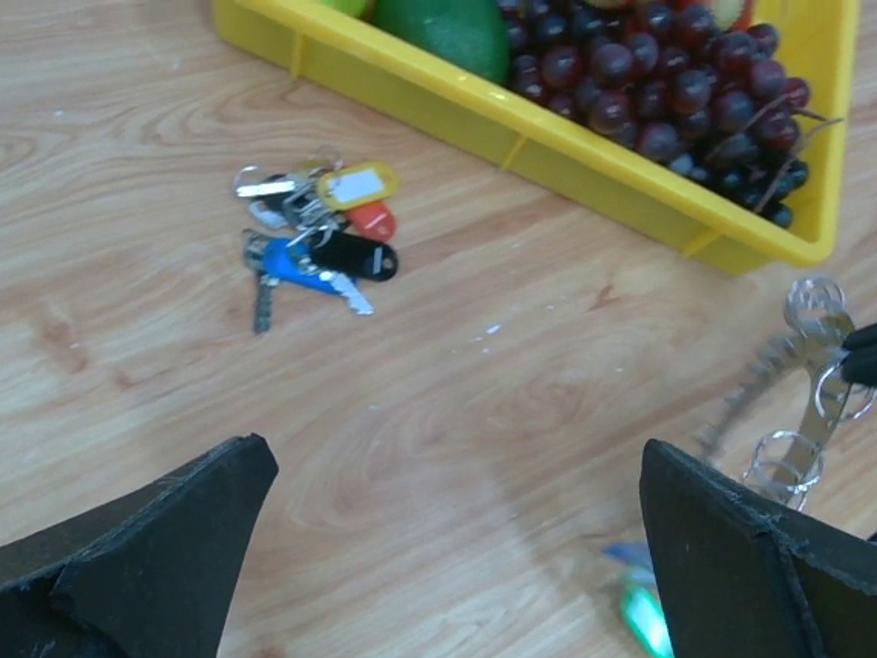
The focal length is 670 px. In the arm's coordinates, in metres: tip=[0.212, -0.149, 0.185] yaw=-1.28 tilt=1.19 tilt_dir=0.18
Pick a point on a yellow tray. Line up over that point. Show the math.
Yellow tray: pixel (330, 49)
Where the gripper would land: (348, 512)
Error right in the image ≈ -0.027 m
Error up in the image ≈ 0.225 m
Image right, in the arm's axes = (cos(yaw), sin(yaw)) = (cos(-1.28), sin(-1.28)) = (0.287, -0.958)
Image up, in the arm's axes = (-sin(yaw), cos(yaw)) = (0.958, 0.287)
Move = error right × image right + error up × image up = -0.027 × (0.287, -0.958) + 0.225 × (0.958, 0.287) = (0.208, 0.090) m
New position = tip + move = (0.212, -0.149) + (0.208, 0.090) = (0.420, -0.059) m
Length of the move = √(0.208² + 0.090²) = 0.227 m
Lined up already (within 0.02 m)? 0.227 ≥ 0.02, so no
